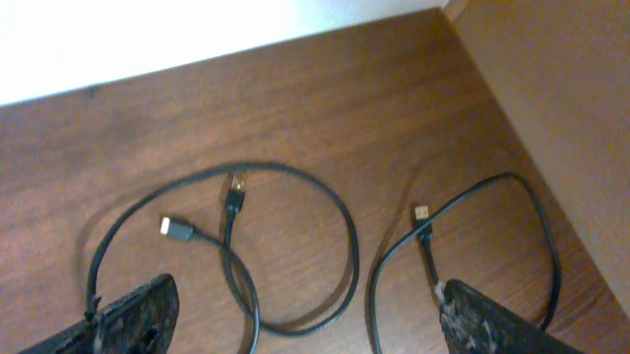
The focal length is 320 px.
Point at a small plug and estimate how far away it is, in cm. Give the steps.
Location: (175, 229)
Edge pixels: (161, 225), (192, 234)
Size in the image = √((192 − 161)² + (234 − 225)²) = 32 px
Physical size ≈ 2.7 cm
Distance from the camera = focal length × physical size ÷ size in the image = 320 × 2.7 ÷ 32 = 27.0 cm
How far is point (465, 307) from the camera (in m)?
0.08
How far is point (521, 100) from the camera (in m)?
0.40
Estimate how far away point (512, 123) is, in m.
0.41
